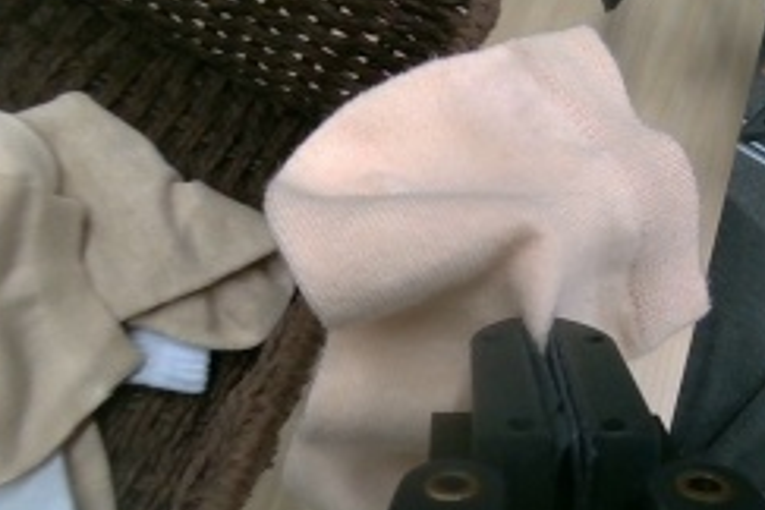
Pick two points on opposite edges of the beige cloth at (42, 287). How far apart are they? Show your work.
True size ≈ 11.6 cm
Endpoints: (30, 111), (54, 447)
Size in pixels = √((54 − 30)² + (447 − 111)²) = 337 px
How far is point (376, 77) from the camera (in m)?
0.26
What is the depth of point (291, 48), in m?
0.26
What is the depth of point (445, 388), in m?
0.13
